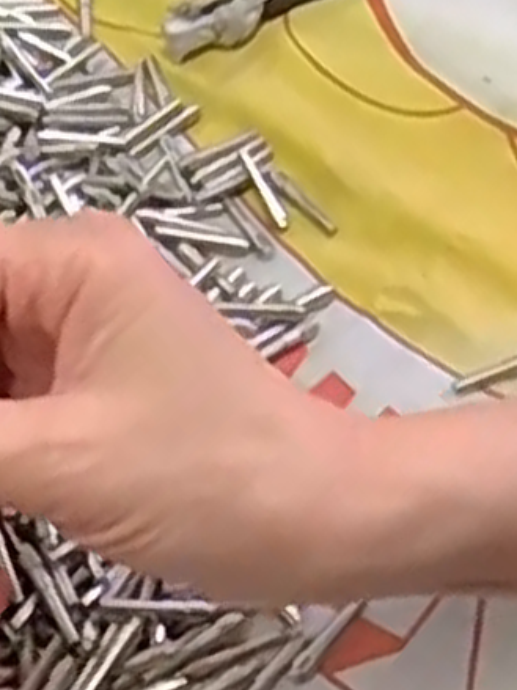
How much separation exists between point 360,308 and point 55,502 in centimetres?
16.5

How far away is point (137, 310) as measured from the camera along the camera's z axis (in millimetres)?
226

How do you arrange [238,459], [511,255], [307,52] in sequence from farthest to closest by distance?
[307,52]
[511,255]
[238,459]

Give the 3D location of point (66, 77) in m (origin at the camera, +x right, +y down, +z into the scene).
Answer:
(-0.066, -0.092, 0.412)

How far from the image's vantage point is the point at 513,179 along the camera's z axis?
38.4 centimetres

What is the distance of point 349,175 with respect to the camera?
387 mm

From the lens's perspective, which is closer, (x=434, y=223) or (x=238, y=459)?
(x=238, y=459)

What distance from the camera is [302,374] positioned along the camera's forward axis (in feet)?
1.158

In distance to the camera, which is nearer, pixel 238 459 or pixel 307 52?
pixel 238 459

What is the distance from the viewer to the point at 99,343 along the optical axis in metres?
0.226

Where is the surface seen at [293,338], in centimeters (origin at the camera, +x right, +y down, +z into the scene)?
(1.0, -0.2, 35.2)

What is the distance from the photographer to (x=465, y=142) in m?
0.394

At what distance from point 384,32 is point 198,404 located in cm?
23.9

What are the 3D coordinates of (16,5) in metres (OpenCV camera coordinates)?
(-0.087, -0.123, 0.432)

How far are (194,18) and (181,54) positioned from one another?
1.3cm

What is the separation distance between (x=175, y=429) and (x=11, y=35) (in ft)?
0.797

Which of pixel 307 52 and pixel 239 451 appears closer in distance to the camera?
pixel 239 451

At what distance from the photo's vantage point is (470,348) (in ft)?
1.166

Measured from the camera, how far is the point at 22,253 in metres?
0.227

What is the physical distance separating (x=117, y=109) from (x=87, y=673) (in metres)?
0.189

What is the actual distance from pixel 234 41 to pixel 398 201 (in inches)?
3.48

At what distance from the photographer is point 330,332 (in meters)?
0.361

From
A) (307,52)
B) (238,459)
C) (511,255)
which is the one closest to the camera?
(238,459)
